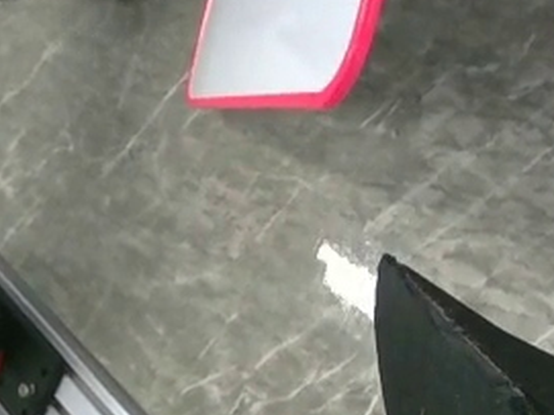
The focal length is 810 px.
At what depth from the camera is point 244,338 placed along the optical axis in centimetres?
52.6

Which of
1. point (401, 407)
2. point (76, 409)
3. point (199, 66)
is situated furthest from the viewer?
point (76, 409)

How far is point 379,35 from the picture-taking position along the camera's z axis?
49.0cm

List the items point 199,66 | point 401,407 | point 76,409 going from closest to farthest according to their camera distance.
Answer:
point 401,407, point 199,66, point 76,409

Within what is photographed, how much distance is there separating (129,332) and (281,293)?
136 millimetres

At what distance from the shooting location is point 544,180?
42.8 centimetres

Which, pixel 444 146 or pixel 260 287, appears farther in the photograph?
pixel 260 287

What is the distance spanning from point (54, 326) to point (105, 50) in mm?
223

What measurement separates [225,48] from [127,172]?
181 mm

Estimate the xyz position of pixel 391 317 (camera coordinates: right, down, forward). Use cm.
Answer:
(1.9, 1.8, 13.6)

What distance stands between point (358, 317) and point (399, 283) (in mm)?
353

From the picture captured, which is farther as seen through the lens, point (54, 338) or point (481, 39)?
point (54, 338)

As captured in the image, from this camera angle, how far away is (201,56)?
20.50 inches

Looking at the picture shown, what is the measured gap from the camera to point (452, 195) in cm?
45.5

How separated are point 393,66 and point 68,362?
334mm

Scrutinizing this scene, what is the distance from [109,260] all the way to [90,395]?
4.00 inches

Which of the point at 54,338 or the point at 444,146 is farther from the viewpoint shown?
the point at 54,338

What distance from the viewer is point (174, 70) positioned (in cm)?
58.4

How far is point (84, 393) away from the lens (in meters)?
0.602

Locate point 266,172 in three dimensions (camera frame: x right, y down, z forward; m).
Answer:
(-0.007, -0.023, 0.528)

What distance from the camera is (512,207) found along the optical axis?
436 mm

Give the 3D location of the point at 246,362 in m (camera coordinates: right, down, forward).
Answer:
(-0.021, 0.100, 0.523)

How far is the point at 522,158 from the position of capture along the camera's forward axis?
43.6cm
